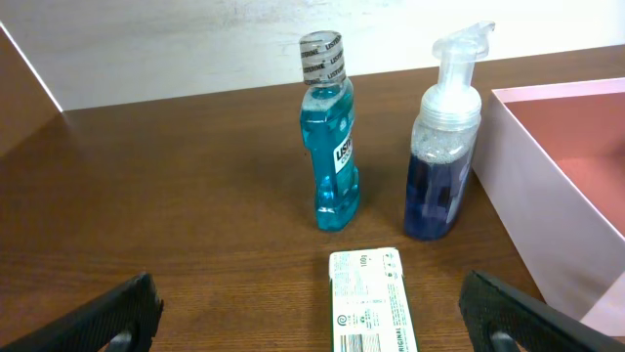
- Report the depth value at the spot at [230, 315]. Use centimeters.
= 25.9
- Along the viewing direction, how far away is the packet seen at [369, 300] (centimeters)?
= 23.4
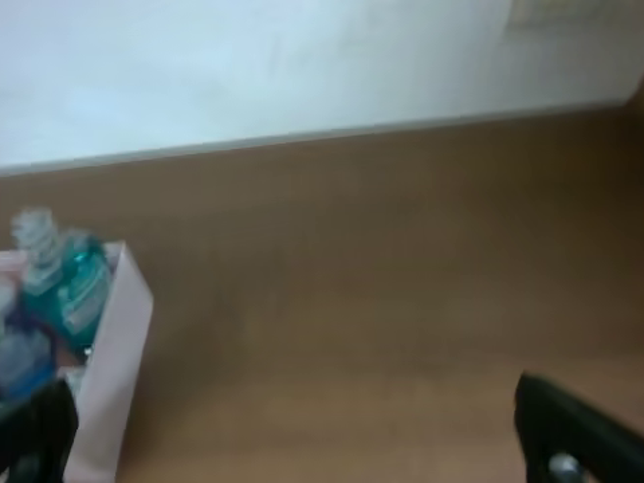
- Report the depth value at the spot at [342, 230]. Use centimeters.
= 53.8
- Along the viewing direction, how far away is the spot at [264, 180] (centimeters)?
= 61.0
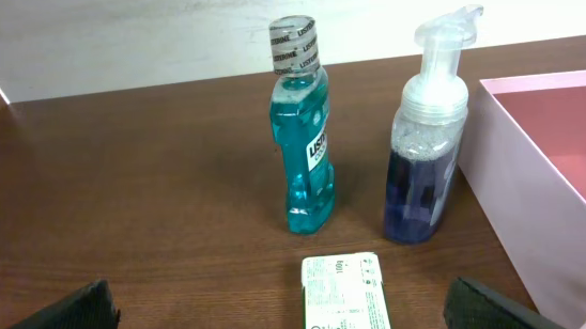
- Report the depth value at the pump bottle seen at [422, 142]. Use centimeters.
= 23.4
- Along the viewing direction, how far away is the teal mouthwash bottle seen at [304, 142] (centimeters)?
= 25.4
